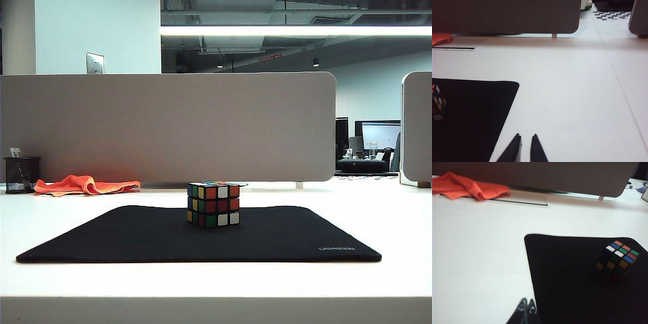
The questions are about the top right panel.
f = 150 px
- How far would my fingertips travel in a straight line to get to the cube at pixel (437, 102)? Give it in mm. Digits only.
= 306
